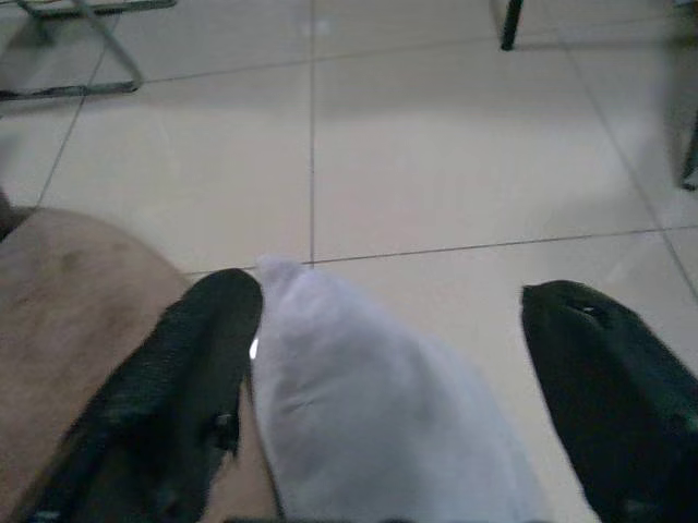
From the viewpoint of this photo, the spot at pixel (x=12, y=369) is 0.259 m away.
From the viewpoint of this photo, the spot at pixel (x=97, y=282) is 0.294 m away.
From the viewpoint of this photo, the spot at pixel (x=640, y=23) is 0.923 m away.
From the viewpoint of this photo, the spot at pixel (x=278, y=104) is 0.916 m away.
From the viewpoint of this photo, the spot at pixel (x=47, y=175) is 0.893 m away.
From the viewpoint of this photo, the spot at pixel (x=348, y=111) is 0.882 m away.
